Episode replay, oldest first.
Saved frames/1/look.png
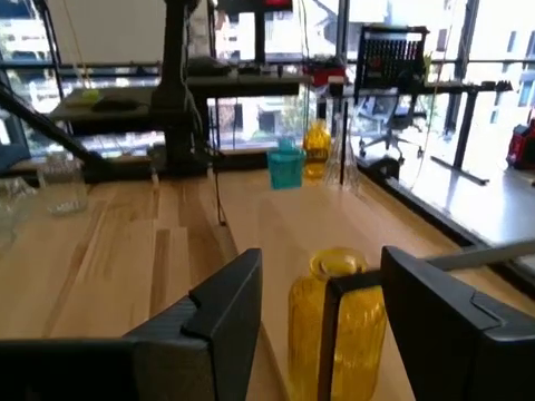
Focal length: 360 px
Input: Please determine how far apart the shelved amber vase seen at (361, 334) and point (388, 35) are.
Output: My estimate is 8.1 ft.
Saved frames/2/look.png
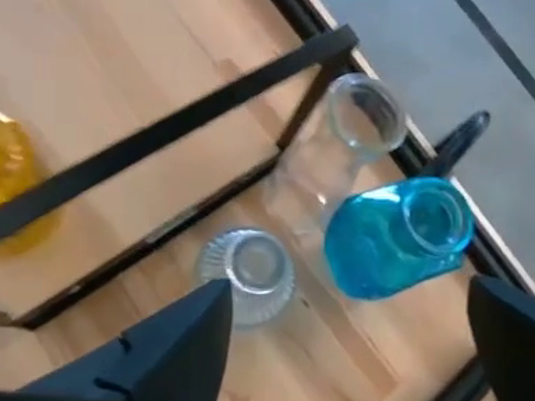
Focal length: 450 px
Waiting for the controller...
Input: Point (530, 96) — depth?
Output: The camera is 5.4 ft from point (530, 96).
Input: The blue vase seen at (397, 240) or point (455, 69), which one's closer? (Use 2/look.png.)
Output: The blue vase seen at (397, 240) is the nearer one.
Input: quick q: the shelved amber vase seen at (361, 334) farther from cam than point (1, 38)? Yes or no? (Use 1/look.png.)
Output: No.
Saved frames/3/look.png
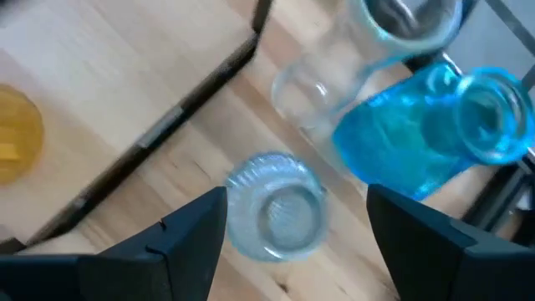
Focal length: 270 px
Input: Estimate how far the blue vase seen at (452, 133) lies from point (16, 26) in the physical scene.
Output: Roughly 0.8 ft.
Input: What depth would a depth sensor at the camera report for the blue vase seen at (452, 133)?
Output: Roughly 0.4 ft from the viewpoint.
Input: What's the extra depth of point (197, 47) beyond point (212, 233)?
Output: I'd say 0.3 ft.
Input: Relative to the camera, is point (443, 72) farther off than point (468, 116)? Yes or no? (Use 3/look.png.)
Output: Yes.
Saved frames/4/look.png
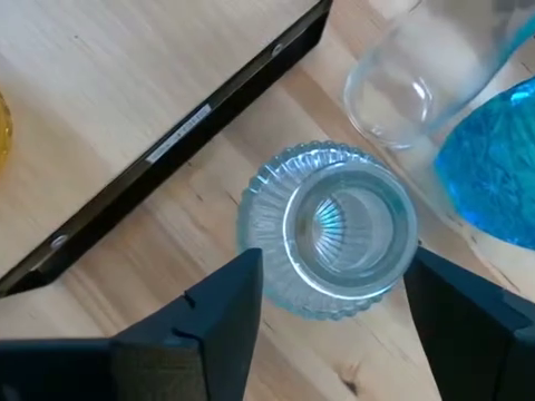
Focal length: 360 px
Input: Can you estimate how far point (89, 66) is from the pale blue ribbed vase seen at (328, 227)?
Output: roughly 0.4 ft
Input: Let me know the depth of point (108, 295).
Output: 0.7 ft or so.
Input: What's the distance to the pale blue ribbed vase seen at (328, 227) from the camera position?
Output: I'd say 0.3 ft.
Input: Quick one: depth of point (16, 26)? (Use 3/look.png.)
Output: Around 0.5 ft.
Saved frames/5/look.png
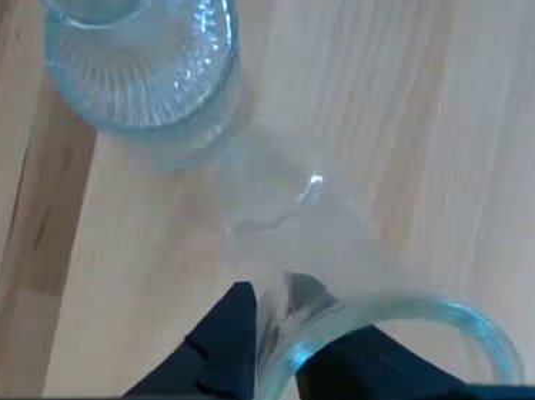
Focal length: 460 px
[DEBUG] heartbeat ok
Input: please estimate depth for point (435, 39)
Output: Somewhere near 0.8 ft.
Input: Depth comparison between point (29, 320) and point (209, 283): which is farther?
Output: Point (29, 320) is more distant.
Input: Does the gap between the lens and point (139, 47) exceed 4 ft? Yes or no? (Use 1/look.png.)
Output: Yes.
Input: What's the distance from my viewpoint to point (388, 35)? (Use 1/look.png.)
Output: About 7.4 ft from the camera.
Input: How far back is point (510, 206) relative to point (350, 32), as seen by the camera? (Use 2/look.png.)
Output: 4.1 ft, approximately.
